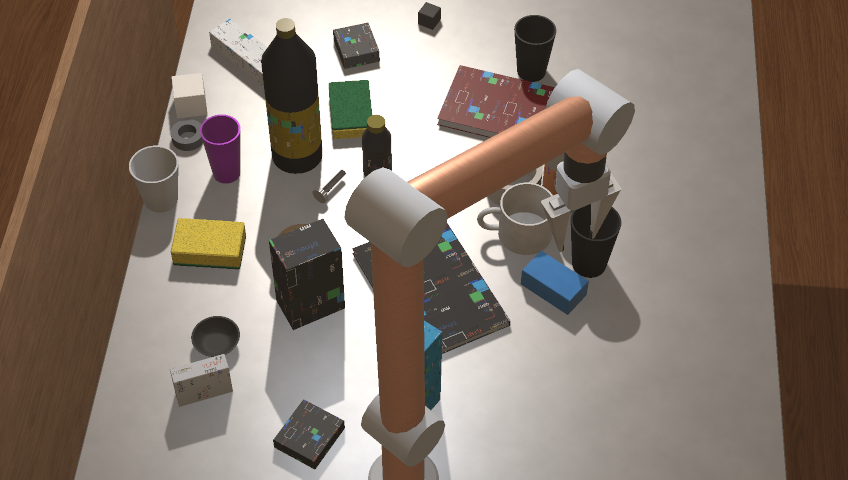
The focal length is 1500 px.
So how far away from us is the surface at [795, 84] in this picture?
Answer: 3.76 m
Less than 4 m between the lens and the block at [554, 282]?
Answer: yes
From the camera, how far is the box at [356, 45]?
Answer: 2.71 m
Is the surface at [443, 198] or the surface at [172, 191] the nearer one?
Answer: the surface at [443, 198]
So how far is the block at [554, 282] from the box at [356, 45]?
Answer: 0.63 m
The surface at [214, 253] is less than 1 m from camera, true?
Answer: no
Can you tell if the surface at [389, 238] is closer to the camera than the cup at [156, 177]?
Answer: yes
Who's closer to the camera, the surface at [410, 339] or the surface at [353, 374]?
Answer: the surface at [410, 339]
